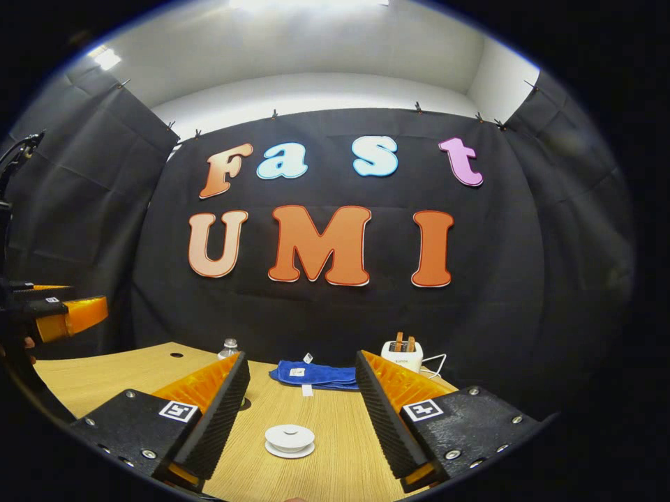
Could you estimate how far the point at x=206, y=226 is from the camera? 801 mm
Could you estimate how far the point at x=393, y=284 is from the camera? 706 mm
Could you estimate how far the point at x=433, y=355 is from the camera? 662 mm
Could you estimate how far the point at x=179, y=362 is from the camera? 546 mm
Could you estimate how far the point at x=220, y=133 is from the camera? 959 mm
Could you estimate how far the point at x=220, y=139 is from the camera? 946 mm
